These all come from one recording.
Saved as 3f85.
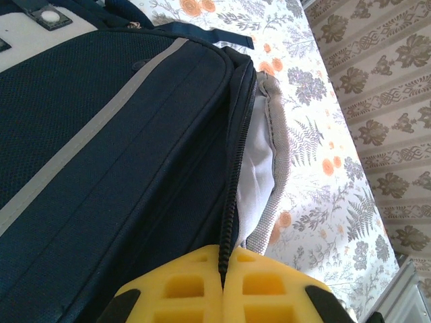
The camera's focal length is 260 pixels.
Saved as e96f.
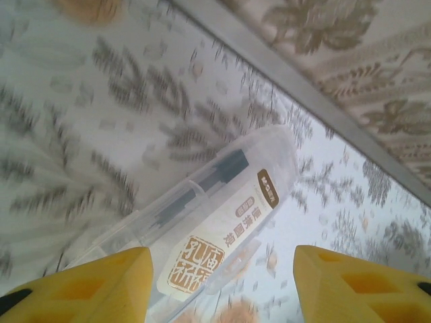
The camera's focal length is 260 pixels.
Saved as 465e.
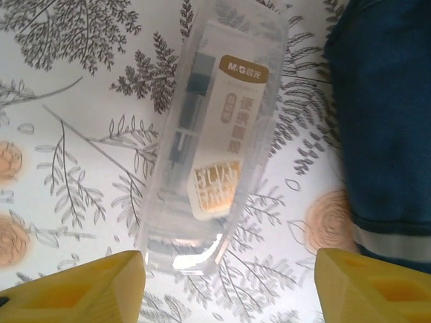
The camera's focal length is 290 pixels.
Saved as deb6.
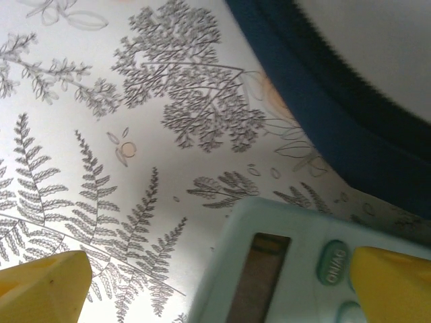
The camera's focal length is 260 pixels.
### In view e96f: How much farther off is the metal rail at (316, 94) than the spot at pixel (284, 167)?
55 millimeters.

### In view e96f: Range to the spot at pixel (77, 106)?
I'd say 101 millimeters.

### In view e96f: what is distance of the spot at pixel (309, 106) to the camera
203 millimeters from the camera.

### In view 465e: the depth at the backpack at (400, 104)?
The camera is 104 millimeters from the backpack at (400, 104).

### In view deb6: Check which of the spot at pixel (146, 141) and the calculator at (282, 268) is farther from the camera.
The spot at pixel (146, 141), by depth.

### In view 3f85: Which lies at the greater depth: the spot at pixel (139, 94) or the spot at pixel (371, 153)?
The spot at pixel (371, 153) lies farther out.

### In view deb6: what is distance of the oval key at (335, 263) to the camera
About 100 millimeters from the camera.

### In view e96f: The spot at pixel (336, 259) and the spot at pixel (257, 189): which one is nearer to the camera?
Pretty sure it's the spot at pixel (336, 259).

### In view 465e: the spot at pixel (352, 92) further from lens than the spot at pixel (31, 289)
Yes

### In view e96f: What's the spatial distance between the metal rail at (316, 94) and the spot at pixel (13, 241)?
I'd say 213 millimeters.

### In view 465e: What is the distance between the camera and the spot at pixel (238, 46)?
Its depth is about 135 millimeters.

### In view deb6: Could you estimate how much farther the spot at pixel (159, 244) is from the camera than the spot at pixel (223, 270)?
Around 43 millimeters, I think.

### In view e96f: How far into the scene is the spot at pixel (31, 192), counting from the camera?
The spot at pixel (31, 192) sits about 92 millimeters away.

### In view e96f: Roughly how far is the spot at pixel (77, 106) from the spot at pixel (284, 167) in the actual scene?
I'd say 114 millimeters.

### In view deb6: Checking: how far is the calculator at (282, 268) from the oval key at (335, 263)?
roughly 23 millimeters

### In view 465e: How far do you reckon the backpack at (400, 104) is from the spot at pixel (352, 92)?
That's roughly 18 millimeters.

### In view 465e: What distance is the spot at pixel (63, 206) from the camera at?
Its depth is about 144 millimeters.

